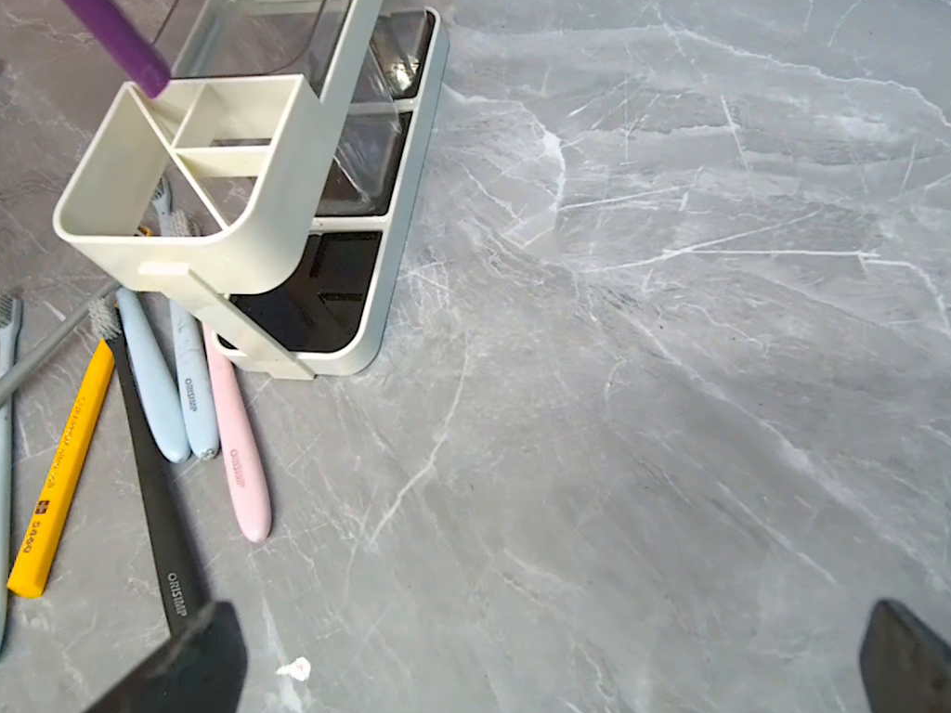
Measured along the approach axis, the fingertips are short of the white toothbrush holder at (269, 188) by 15.0 centimetres.
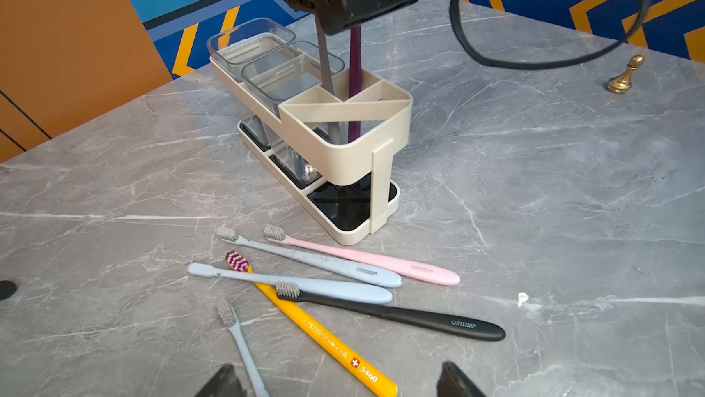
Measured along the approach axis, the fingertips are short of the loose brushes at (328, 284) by 12.9 centimetres.
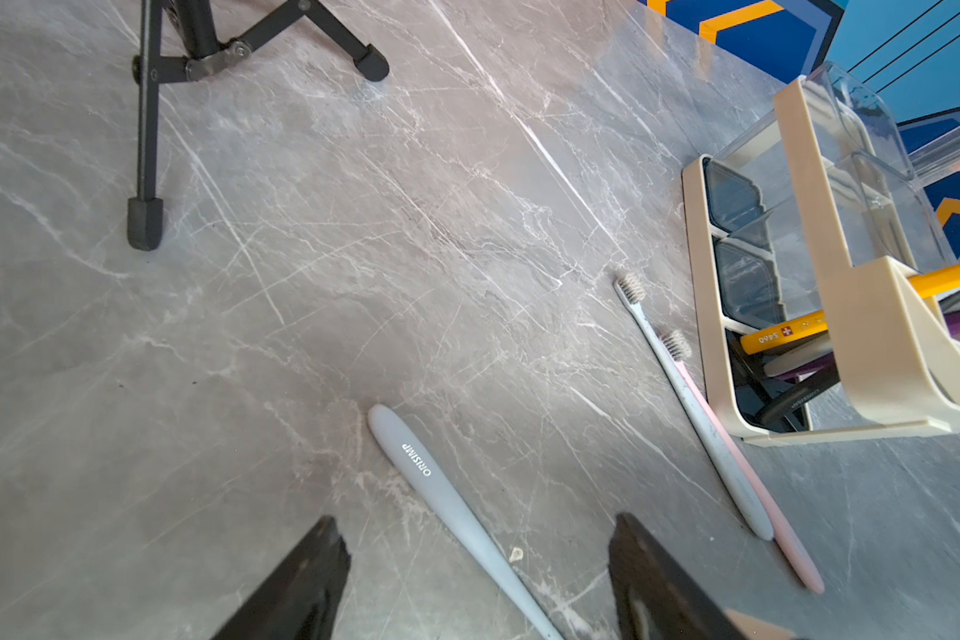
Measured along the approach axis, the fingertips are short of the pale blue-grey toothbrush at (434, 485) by 7.4 centimetres.
